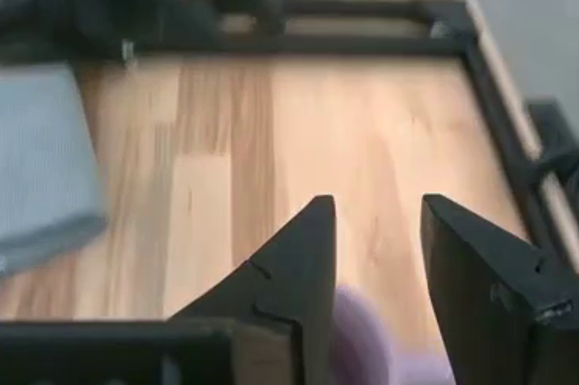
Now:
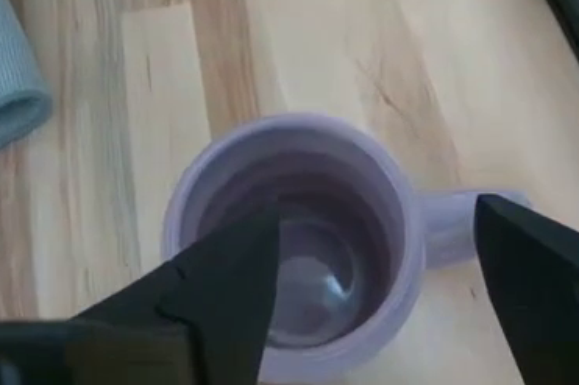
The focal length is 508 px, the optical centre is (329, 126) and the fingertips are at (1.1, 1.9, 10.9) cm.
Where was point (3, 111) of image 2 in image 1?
[68, 224]
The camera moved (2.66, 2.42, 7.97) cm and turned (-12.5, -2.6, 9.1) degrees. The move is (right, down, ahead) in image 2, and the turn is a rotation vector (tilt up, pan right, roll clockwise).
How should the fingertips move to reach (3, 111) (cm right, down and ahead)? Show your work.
In image 1: (68, 224)
Lens distortion: small
With the camera's turn undone = (68, 224) rotated by (12.5, 2.6, -9.1) degrees = (112, 148)
Parallax in x = 112 - 3 = 109 px
Pixels from centre = 112 - 329 = -217 px
Depth = (focal length · move right - pixels from centre · move ahead) / parallax = (508 · 2.66 - (-217) · 7.97) / 109 = (1351.28 - (-1729.49)) / 109 = 3080.77 / 109 = 28.3 cm
Right of the camera = (x - centre x) · depth / focal length = (3 - 329) · 28.3 / 508 = -18.2 cm
Down from the camera = (y - centre y) · depth / focal length = (111 - 126) · 28.3 / 508 = -0.8 cm
From the fingertips = (right, down, depth) - fingertips = (-18.2, -0.8, 28.3) - (1.1, 1.9, 10.9) = (-19.3, -2.7, 17.4) cm
If I closed now, would that point be between the fingertips? no
